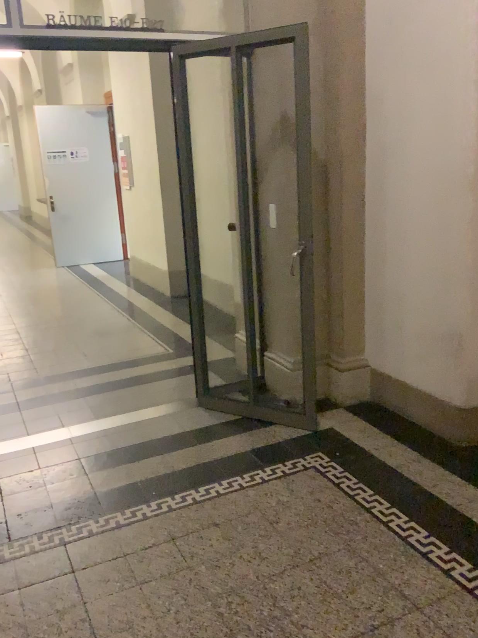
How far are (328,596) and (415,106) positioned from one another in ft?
7.63

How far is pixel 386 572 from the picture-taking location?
2.28m

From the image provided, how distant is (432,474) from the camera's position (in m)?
2.92

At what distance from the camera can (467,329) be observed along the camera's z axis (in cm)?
307

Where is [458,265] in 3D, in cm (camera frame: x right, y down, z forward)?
(109, -26, 301)

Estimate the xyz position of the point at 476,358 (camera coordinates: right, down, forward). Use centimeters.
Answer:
(121, 20, 310)

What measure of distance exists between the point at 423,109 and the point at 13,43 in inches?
82.8

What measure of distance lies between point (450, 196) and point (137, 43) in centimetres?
187

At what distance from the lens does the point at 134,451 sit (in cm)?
333

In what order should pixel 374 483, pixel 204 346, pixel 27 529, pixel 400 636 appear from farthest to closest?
pixel 204 346
pixel 374 483
pixel 27 529
pixel 400 636

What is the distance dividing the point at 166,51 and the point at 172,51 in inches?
1.2

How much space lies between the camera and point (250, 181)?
3879 mm

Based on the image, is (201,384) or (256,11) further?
(201,384)

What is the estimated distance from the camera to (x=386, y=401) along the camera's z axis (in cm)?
370

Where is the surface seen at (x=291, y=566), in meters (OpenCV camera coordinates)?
(0.20, 0.94, 2.34)

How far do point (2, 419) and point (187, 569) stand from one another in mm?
1946

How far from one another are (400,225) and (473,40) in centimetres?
99

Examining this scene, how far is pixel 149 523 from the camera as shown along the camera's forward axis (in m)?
2.67

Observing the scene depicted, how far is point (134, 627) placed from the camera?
6.85 ft

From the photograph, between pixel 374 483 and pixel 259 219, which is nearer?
pixel 374 483

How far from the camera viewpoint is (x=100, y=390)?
4.22 metres

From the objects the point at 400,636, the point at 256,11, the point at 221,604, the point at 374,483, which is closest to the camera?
the point at 400,636
